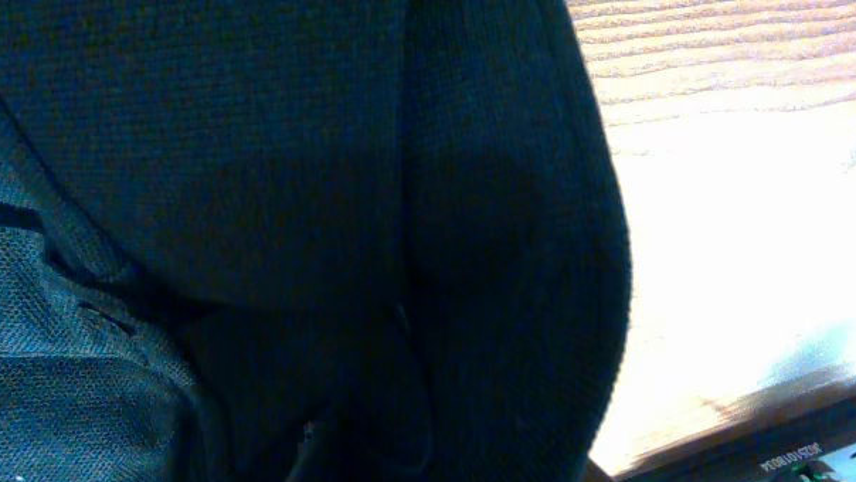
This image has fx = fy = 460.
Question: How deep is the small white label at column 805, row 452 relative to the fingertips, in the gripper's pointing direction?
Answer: 136 mm along the approach axis.

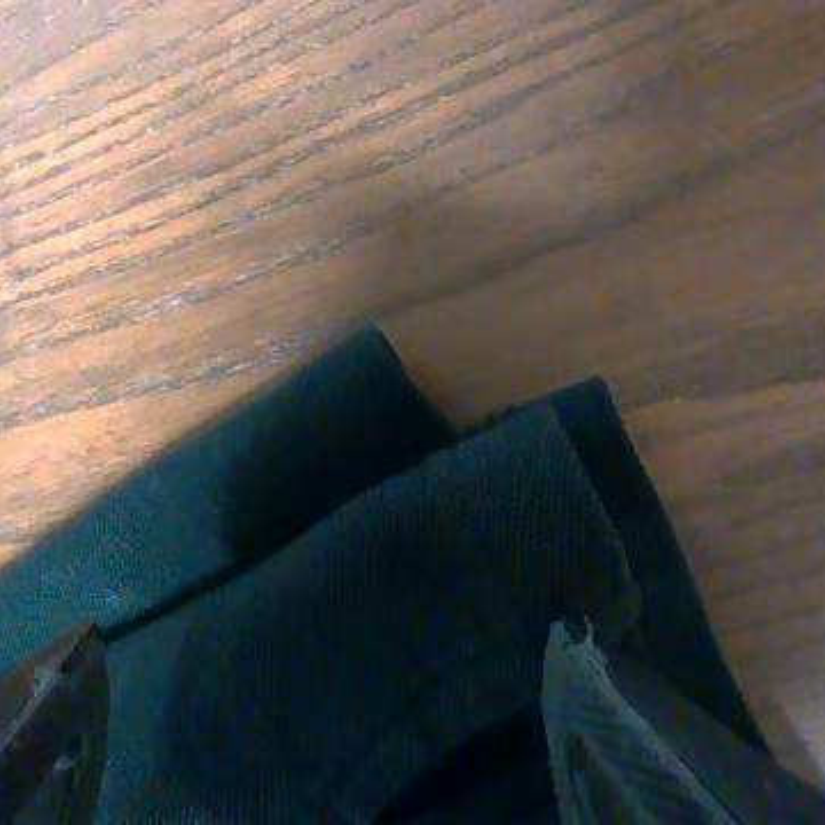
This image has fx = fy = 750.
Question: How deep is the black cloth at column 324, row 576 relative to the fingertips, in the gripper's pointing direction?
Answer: 24 mm along the approach axis.

